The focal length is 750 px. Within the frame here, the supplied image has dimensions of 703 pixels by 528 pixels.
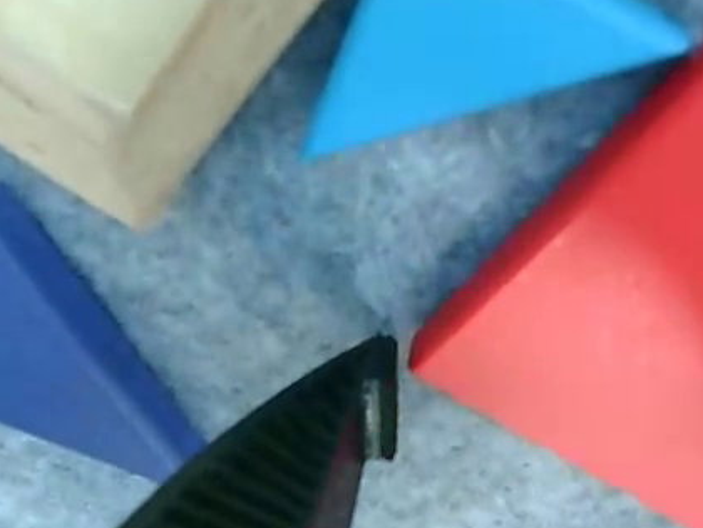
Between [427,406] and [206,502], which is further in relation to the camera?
[427,406]

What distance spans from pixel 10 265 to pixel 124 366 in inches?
0.96

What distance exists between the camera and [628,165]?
8.2 centimetres

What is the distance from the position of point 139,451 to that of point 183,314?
27 millimetres

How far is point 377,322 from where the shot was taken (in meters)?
0.117

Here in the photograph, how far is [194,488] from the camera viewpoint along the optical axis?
0.296 feet

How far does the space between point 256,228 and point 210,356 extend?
29mm

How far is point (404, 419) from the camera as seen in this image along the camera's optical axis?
129mm

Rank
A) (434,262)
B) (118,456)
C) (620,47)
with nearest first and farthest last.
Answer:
(620,47) → (434,262) → (118,456)

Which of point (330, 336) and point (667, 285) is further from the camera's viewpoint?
point (330, 336)

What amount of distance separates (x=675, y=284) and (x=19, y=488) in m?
0.137

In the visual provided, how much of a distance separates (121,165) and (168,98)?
0.040 ft

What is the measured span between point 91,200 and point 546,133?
5.9cm

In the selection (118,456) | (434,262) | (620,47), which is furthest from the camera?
(118,456)

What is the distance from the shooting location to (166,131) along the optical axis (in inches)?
3.71

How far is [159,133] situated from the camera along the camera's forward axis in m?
0.095

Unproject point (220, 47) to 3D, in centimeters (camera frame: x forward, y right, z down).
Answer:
(8.6, -1.5, -2.4)

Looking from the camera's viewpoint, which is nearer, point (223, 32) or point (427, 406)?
point (223, 32)

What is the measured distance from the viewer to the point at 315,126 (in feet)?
0.290

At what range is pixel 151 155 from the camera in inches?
3.80

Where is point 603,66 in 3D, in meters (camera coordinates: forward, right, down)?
(0.077, 0.027, -0.021)

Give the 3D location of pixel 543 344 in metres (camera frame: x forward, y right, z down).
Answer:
(0.101, 0.026, 0.011)

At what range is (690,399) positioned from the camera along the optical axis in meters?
0.101
